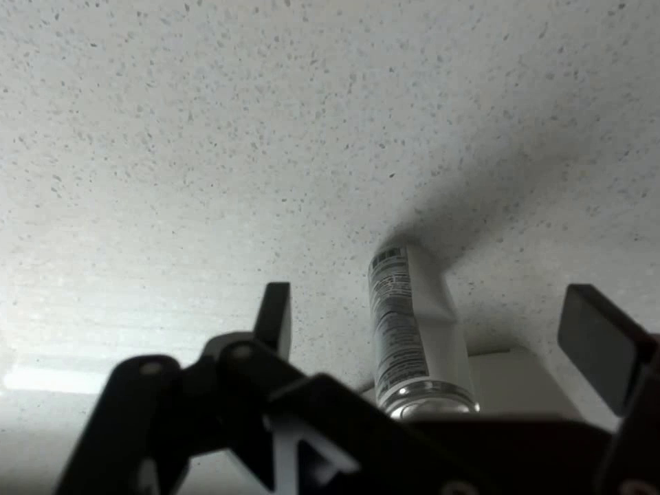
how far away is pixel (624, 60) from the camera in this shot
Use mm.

Around 320 mm

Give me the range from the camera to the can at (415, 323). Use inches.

Around 12.4 in

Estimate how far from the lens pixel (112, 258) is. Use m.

Around 0.406 m

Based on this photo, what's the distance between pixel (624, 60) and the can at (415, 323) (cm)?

Around 21.2 cm

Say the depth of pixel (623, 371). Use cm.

Around 12.8 cm

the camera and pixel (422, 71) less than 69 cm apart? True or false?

True

